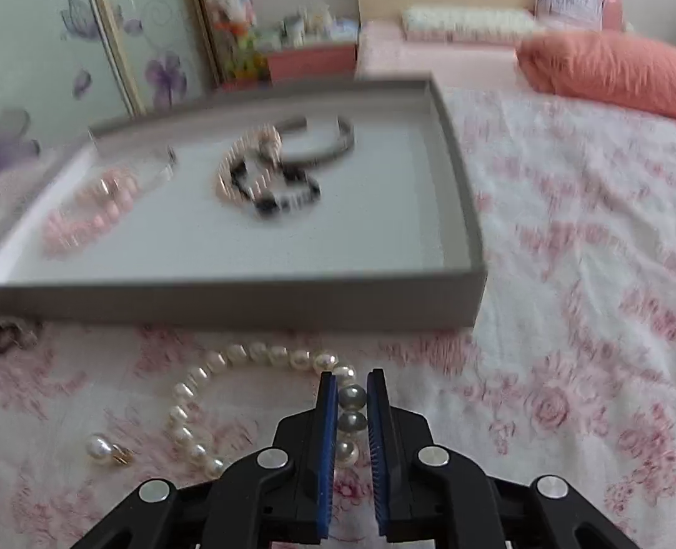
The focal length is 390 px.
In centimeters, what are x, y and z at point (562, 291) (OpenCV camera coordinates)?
(10.0, 0.7, 15.1)

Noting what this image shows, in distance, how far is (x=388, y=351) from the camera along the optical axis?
145 millimetres

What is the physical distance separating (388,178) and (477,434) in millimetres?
152

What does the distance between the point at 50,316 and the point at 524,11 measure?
2201mm

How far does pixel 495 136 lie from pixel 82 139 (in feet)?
1.212

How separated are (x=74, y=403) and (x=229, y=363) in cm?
8.4

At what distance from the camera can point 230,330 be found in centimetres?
16.0

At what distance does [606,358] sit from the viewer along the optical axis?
0.411 ft

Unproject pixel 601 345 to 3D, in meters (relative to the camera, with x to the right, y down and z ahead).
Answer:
(0.108, 0.028, 0.130)

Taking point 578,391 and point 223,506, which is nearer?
point 223,506

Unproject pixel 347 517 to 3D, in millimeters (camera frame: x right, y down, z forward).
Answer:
(2, 76, 104)

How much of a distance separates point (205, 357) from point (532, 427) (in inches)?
5.14

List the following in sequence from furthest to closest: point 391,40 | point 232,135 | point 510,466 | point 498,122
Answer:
point 391,40
point 232,135
point 498,122
point 510,466

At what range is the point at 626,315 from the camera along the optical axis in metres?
0.136

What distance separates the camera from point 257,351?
0.150m

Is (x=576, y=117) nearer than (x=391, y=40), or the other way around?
(x=576, y=117)

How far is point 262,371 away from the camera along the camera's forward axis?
145mm

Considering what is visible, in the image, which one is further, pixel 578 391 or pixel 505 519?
pixel 578 391

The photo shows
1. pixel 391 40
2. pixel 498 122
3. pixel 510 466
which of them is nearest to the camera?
pixel 510 466

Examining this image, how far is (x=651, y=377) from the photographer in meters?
0.114

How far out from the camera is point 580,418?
11.2cm

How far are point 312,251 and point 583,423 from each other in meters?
0.141

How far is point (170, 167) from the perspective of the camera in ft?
0.876
